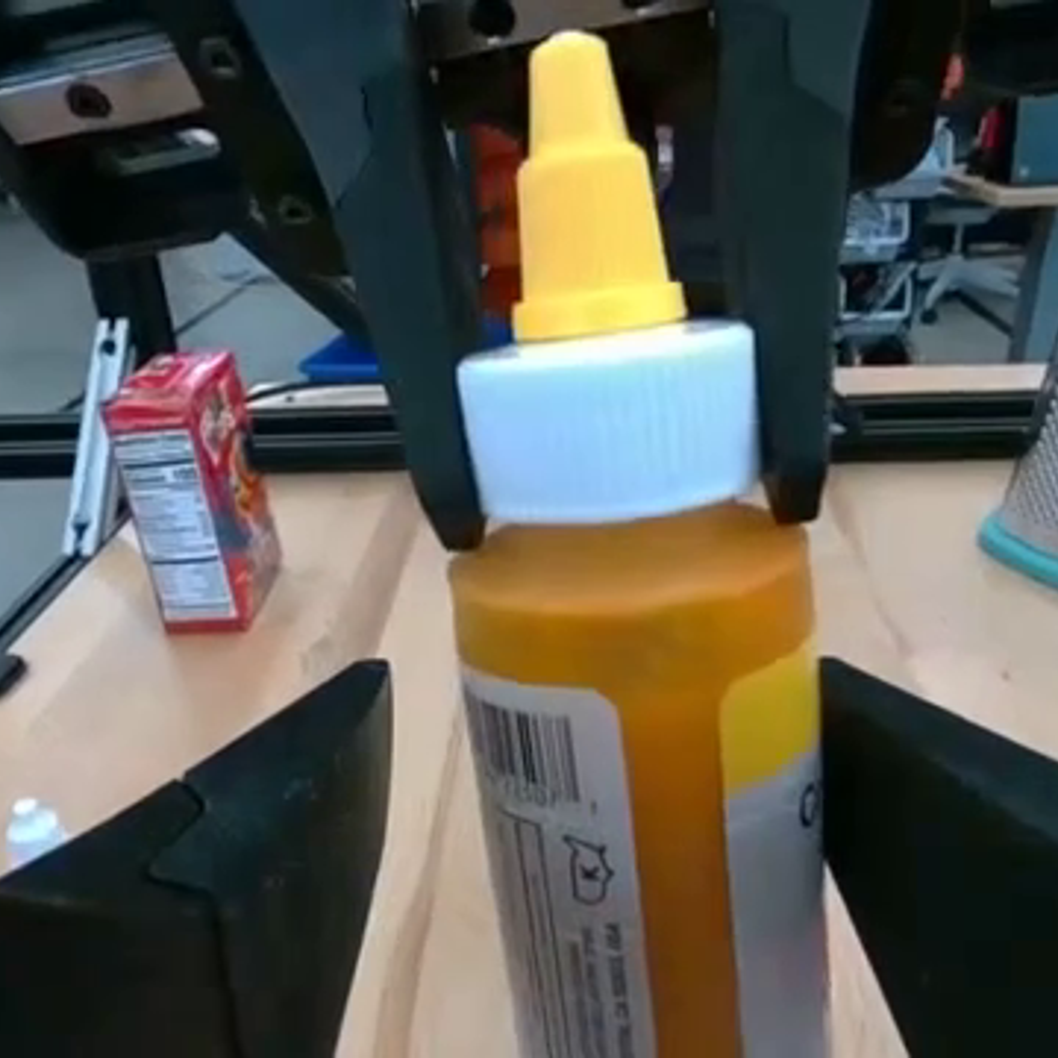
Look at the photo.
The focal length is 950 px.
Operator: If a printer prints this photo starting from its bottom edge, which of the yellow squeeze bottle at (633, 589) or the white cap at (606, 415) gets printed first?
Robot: the yellow squeeze bottle
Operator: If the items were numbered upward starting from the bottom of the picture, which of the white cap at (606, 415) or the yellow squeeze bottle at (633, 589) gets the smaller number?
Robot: the yellow squeeze bottle
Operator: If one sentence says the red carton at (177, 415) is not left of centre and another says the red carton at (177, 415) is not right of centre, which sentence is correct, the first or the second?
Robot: the second
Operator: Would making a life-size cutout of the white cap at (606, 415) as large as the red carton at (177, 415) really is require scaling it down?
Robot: no
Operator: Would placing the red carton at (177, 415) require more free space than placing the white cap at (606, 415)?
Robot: yes
